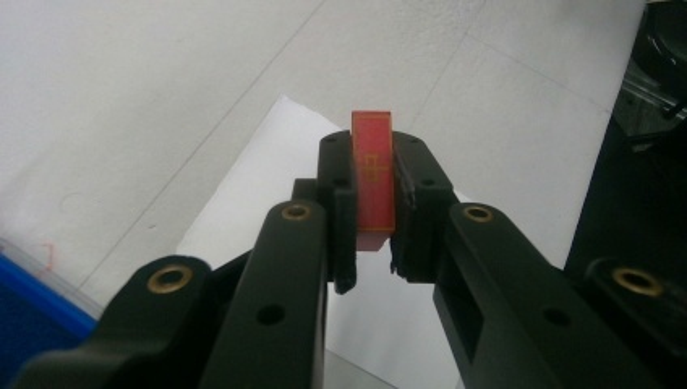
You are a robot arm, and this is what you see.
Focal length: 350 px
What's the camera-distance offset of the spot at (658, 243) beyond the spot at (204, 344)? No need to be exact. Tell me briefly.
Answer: 13 centimeters farther.
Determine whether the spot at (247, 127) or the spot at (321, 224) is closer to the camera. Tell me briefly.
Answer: The spot at (321, 224) is closer.
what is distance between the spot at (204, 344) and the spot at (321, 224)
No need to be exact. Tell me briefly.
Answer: I'd say 3 centimeters.
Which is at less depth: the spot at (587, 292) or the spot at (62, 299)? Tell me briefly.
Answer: The spot at (587, 292), by the look of it.
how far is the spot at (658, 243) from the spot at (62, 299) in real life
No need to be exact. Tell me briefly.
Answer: About 30 centimeters, straight-line.
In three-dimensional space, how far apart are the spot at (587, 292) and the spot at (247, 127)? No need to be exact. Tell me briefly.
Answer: My estimate is 17 centimeters.
